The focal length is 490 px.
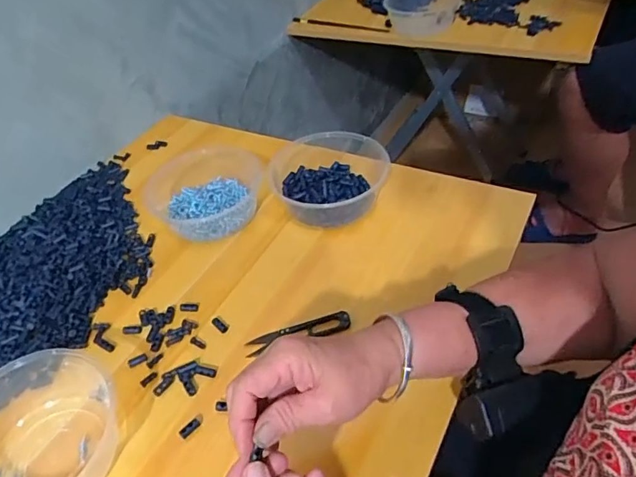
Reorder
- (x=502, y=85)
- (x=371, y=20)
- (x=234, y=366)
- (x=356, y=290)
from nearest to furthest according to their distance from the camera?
(x=234, y=366) < (x=356, y=290) < (x=371, y=20) < (x=502, y=85)

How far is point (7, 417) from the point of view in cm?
43.5

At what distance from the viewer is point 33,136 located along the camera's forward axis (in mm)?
595

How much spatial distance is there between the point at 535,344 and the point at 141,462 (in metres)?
0.32

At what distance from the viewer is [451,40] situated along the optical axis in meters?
0.83

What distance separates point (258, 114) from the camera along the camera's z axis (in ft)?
3.19

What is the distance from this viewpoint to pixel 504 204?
556mm

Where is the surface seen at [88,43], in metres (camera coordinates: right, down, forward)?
(-0.301, -0.255, 0.622)

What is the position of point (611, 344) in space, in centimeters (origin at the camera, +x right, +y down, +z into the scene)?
(20.9, 7.5, 35.8)

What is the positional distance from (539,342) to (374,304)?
165mm

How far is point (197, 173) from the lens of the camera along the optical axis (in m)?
0.62

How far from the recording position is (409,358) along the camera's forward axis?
0.33 metres

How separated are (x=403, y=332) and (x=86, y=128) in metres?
0.54

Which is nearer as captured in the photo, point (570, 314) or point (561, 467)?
point (561, 467)

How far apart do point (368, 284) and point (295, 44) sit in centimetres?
66.8

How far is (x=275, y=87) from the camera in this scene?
991 millimetres

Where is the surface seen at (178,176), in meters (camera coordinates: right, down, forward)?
(-0.177, -0.078, 0.611)

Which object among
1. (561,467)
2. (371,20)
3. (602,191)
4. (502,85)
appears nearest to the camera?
(561,467)

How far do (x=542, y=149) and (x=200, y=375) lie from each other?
1.07 m

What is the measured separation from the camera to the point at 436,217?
559 millimetres

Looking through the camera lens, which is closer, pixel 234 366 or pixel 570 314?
pixel 570 314

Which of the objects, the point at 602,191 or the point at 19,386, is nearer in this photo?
the point at 19,386

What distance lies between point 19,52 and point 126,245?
25.7 cm
